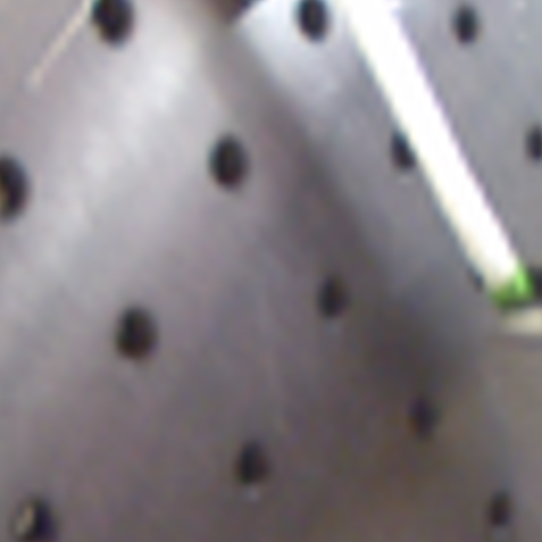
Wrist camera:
Is the spot at pixel (x=304, y=29) less than 30 cm from the camera?
[A] Yes
[B] No
A
What distance separates the spot at pixel (x=162, y=304) from the camera?
[A] 25.1 cm
[B] 6.0 cm
[C] 12.2 cm
C
Compared with the spot at pixel (x=237, y=446), is the spot at pixel (x=471, y=496) farther from the camera?
[A] Yes
[B] No
A
What's the distance from my viewpoint to the spot at pixel (x=12, y=521)?
[A] 19.8 cm
[B] 11.1 cm
B
What's the depth of the spot at pixel (x=162, y=296) in this frame?
[A] 1.2 cm
[B] 5.6 cm
[C] 2.6 cm
[D] 12.2 cm
D
What's the depth of the spot at pixel (x=354, y=471) in this frame?
[A] 2.7 cm
[B] 4.7 cm
[C] 13.9 cm
[D] 8.1 cm
C
How far is the spot at pixel (x=162, y=304) away from the spot at pixel (x=237, y=446)?
2.0 cm
